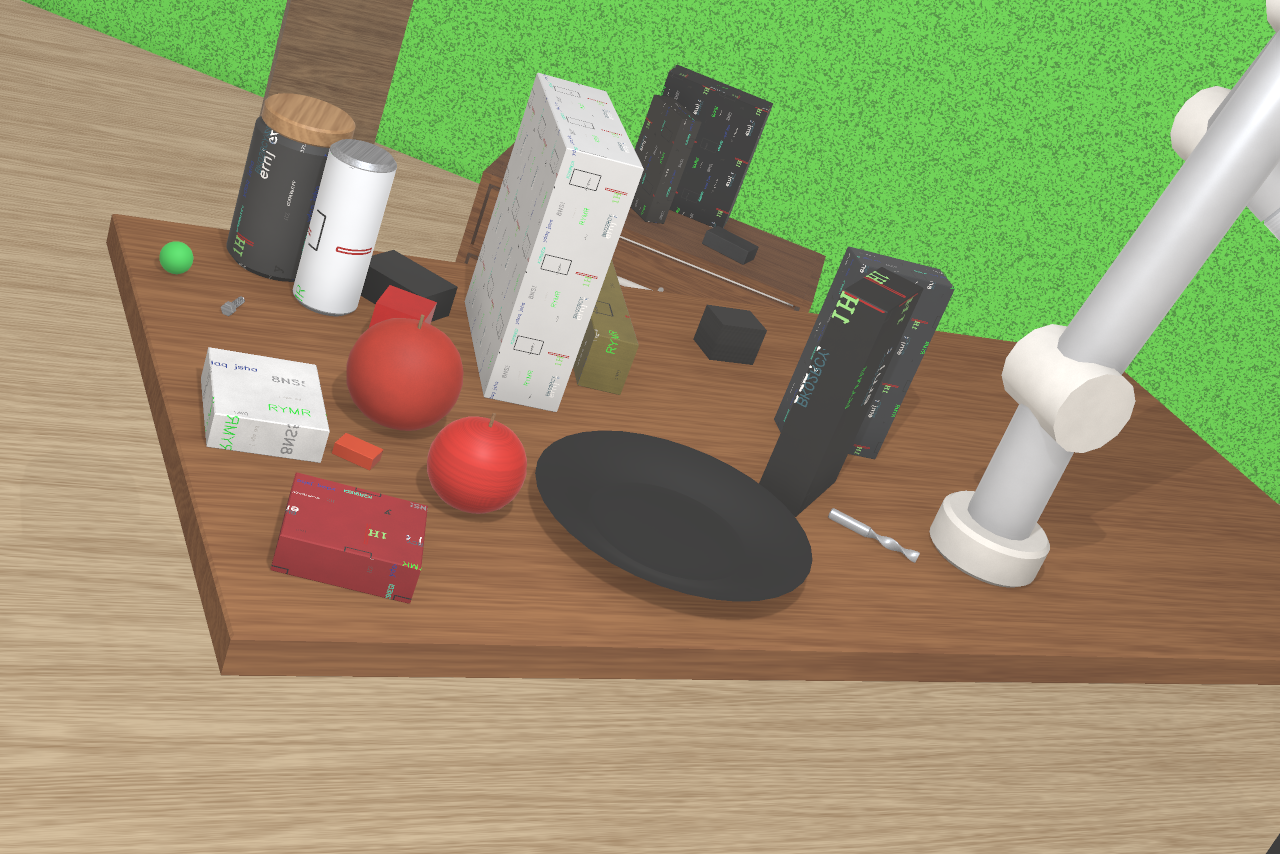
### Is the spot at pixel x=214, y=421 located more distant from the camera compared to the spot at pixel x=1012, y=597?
no

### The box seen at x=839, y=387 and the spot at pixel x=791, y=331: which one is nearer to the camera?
the box seen at x=839, y=387

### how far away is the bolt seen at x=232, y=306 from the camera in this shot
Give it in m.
approx. 1.24 m

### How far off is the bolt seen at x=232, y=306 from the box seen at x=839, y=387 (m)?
approx. 0.47 m

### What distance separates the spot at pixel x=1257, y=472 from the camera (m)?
approx. 4.16 m

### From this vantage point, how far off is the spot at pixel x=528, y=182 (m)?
approx. 1.27 m

